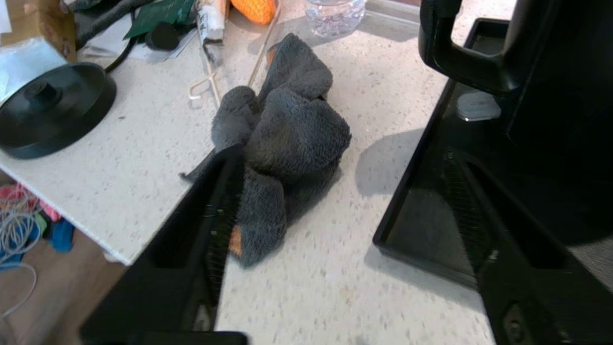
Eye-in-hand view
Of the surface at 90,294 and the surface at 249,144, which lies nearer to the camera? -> surface at 249,144
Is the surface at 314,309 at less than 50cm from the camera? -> Yes
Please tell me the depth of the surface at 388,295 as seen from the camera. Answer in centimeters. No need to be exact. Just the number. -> 23
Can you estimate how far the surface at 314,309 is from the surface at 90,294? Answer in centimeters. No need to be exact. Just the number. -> 139
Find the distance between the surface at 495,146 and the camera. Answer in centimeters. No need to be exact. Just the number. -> 26
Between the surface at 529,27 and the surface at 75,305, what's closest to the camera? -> surface at 529,27
